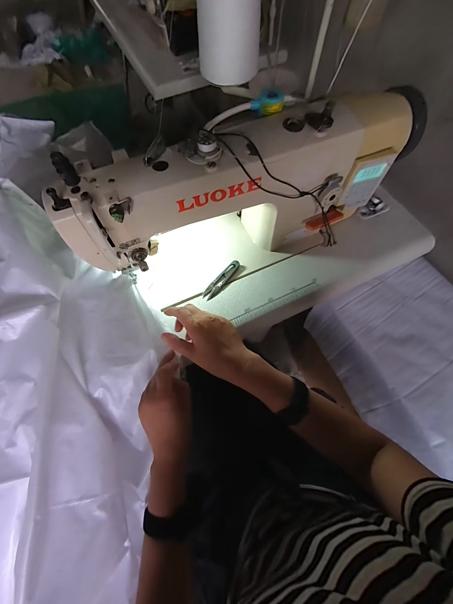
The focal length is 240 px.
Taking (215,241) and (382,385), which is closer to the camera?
(215,241)

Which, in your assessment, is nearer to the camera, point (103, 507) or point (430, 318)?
point (103, 507)

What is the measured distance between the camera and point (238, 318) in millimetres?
465

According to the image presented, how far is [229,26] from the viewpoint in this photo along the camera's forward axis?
1.807 ft

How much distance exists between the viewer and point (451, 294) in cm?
71.8

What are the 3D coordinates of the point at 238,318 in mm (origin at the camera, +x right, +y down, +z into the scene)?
(23, 32, 464)

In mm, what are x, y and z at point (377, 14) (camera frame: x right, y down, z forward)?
(301, -574, 487)

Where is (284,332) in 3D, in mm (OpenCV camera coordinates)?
(291, 156, 1234)

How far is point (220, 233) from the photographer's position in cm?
54.2

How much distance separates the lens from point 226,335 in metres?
0.353

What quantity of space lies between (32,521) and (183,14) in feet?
4.215

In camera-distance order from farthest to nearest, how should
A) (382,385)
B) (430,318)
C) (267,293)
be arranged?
1. (430,318)
2. (382,385)
3. (267,293)

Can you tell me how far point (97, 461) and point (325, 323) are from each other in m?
0.643

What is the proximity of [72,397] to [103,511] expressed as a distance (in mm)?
167

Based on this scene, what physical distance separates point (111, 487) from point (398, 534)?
37.3 centimetres

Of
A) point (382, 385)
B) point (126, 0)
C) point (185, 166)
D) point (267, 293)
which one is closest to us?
point (185, 166)

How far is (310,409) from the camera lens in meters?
0.332

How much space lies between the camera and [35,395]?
0.340 meters

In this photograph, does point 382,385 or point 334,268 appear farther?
point 382,385

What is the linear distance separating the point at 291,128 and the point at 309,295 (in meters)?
0.282

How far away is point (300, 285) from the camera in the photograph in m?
0.496

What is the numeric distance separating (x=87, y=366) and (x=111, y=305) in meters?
0.111

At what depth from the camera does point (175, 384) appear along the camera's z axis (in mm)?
372
